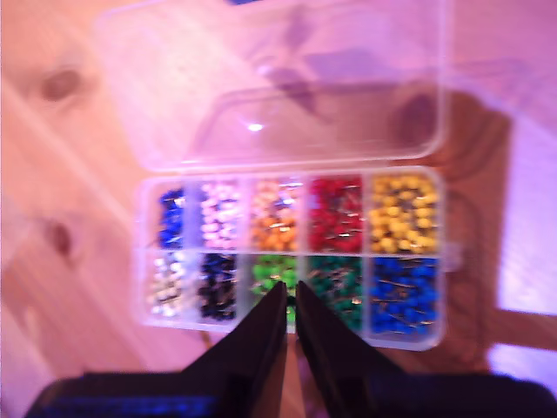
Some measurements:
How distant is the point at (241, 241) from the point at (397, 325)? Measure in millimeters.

68 millimeters.

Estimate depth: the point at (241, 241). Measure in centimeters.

16.2 centimeters.

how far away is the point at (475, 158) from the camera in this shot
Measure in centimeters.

14.8 centimeters.

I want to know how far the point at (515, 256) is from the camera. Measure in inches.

5.6 inches.

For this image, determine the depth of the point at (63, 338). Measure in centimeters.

20.7 centimeters.

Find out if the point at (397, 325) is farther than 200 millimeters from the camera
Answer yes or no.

No.

